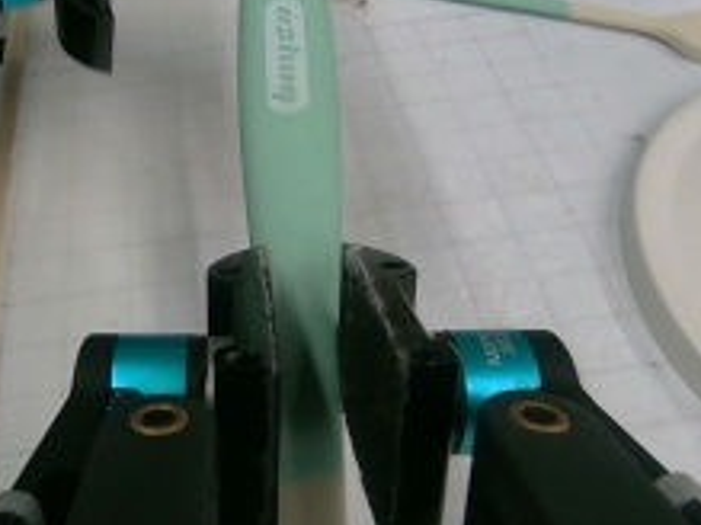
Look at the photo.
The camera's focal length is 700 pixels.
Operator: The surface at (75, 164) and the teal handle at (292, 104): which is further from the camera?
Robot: the surface at (75, 164)
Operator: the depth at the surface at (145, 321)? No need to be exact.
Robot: 236mm
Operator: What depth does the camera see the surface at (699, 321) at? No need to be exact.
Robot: 235mm
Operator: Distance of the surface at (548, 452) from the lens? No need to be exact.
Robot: 65mm
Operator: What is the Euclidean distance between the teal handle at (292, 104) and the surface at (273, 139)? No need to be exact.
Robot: 6mm
